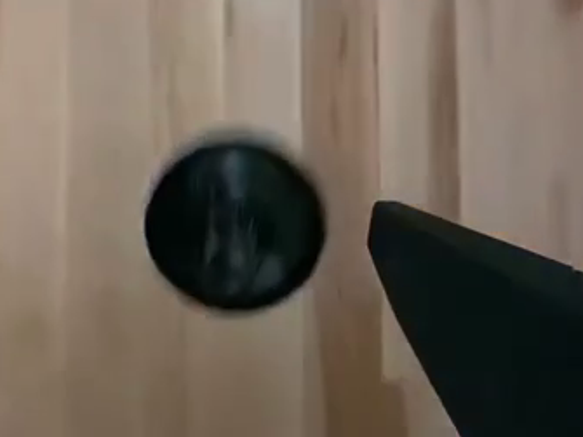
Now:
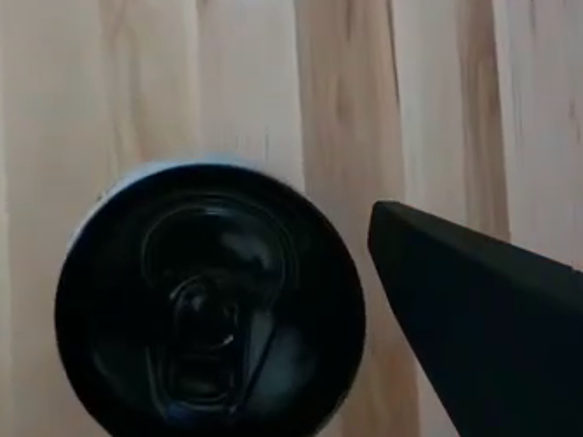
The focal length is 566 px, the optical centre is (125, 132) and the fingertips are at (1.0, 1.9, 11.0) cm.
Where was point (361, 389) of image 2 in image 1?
[331, 324]
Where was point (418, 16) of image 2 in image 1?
[397, 49]
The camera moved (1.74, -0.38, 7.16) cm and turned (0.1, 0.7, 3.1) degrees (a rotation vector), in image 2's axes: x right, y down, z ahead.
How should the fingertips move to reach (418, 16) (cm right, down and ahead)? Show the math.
In image 1: (397, 49)
Lens distortion: small
With the camera's turn undone = (397, 49) rotated by (-0.1, -0.7, -3.1) degrees = (384, 36)
Parallax in x = 384 - 418 = -34 px
Pixels from centre = 384 - 125 = 259 px
Depth = (focal length × move right - pixels from centre × move ahead) / parallax = (566 × 1.74 - 259 × 7.16) / (-34) = (984.84 - 1854.44) / (-34) = -869.6 / (-34) = 25.6 cm
Right of the camera ≈ 13.4 cm
Down from the camera ≈ -5.2 cm
Offset = (right, down, depth) - fingertips = (13.4, -5.2, 25.6) - (1.0, 1.9, 11.0) = (12.4, -7.1, 14.6) cm
Between the fingers? no
